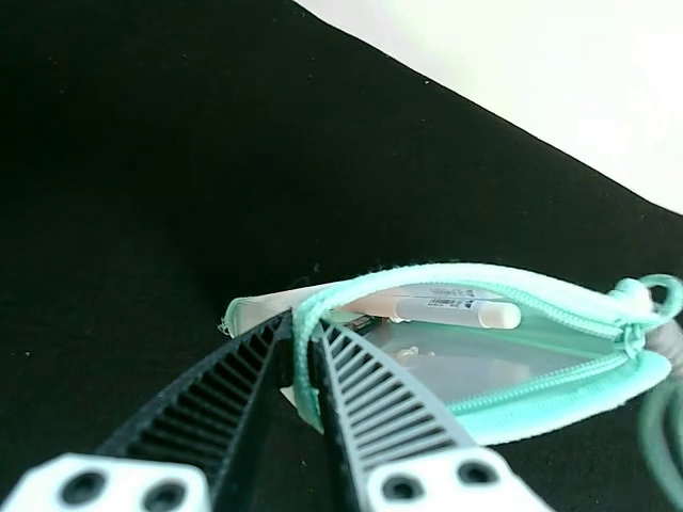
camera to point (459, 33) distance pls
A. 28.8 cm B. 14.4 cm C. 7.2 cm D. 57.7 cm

A. 28.8 cm

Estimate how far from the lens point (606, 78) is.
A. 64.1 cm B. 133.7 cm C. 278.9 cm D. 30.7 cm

D. 30.7 cm

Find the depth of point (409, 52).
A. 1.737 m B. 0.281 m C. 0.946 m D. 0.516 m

B. 0.281 m

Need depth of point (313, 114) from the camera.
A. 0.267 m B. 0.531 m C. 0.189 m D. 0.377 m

A. 0.267 m

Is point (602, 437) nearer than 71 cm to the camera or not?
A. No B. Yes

B. Yes

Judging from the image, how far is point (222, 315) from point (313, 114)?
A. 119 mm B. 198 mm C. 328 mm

A. 119 mm

